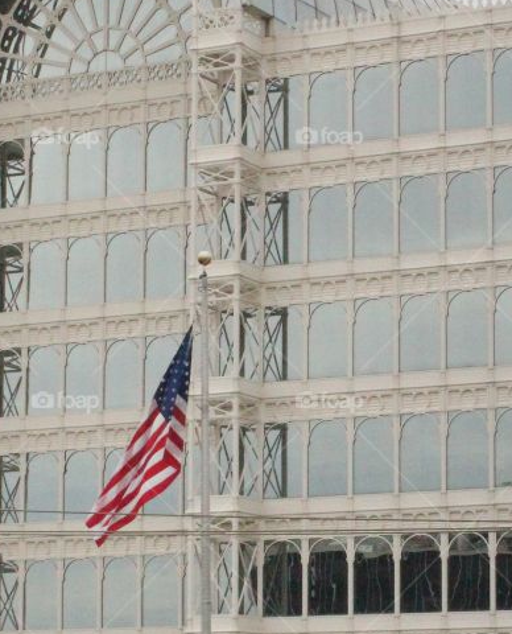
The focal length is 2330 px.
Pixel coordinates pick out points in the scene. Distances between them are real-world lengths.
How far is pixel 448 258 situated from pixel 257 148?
6597 mm

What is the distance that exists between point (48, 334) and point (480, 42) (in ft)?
53.9

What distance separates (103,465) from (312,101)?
1251 centimetres

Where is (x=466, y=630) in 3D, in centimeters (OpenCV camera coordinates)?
(563, 838, 6242)

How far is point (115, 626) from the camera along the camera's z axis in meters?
68.1

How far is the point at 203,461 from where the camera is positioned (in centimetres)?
4028

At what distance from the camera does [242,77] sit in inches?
2618

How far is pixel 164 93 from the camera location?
70.0 metres

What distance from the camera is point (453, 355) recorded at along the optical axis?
64070 mm

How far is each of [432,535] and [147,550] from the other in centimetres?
916

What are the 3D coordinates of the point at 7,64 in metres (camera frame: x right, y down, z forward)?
(-8.02, -8.15, 75.14)

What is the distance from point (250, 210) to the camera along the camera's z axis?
220 ft

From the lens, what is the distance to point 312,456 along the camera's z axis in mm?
65089

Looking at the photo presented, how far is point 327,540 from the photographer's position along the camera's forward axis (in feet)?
211

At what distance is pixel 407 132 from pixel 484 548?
1191 cm

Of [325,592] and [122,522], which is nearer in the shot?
[122,522]

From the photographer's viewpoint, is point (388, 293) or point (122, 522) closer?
point (122, 522)

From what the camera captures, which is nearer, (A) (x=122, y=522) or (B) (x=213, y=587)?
(A) (x=122, y=522)

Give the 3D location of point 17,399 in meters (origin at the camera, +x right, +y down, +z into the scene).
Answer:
(-7.31, 2.53, 71.80)

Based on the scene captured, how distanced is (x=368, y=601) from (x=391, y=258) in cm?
958

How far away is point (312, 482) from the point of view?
64919mm
